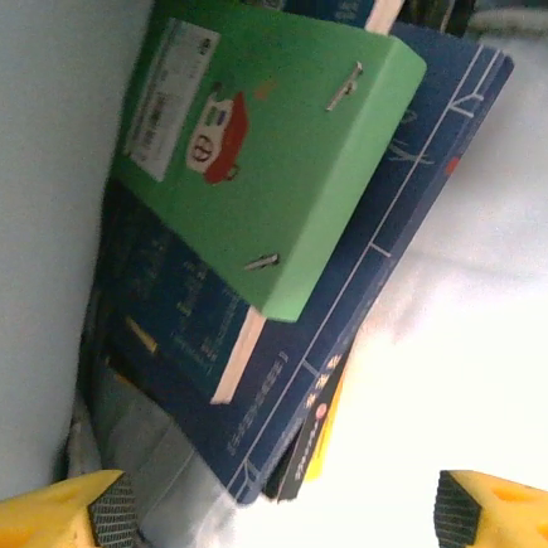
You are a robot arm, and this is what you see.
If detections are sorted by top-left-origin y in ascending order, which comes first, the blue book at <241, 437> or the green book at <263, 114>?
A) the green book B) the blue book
A)

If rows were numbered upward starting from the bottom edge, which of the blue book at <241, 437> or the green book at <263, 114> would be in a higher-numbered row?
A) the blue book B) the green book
B)

